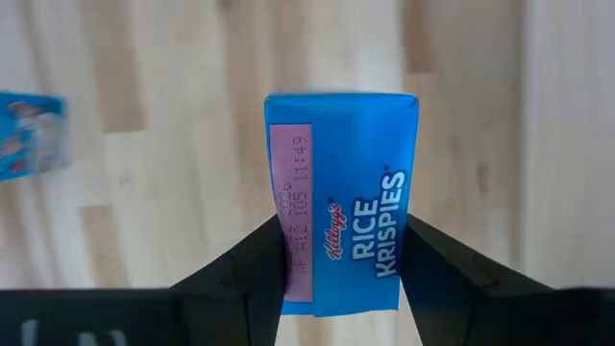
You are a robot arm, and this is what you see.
[INFO] larger camera distance the spot at x=518, y=225 or the spot at x=318, y=299: the spot at x=518, y=225
[INFO] depth of the blue cereal box at x=341, y=201: 3.5 in
[INFO] farther object (the spot at x=533, y=283 | the spot at x=437, y=58): the spot at x=437, y=58
